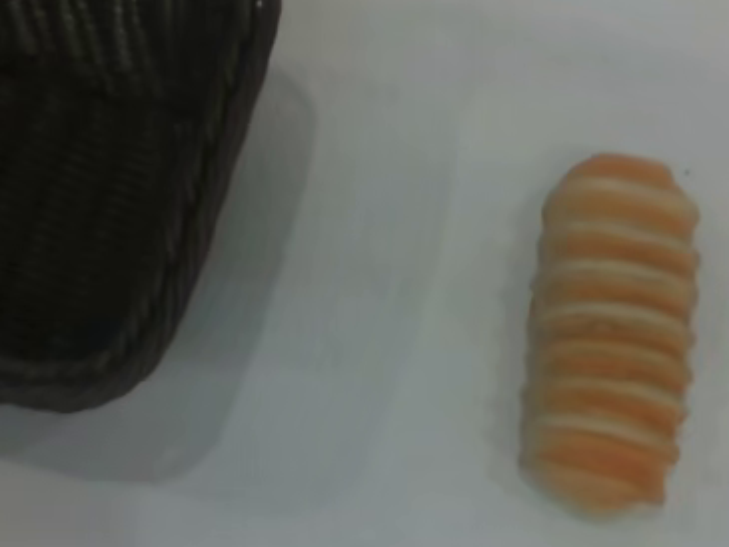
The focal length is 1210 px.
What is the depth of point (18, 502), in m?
0.488
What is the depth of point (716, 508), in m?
0.477
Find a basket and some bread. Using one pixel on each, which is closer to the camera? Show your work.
Basket: pixel (18, 70), depth ~ 55.0 cm
Bread: pixel (614, 290), depth ~ 46.9 cm
Compare the depths: 46.9 < 55.0
Answer: bread
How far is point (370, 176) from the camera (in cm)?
53.9
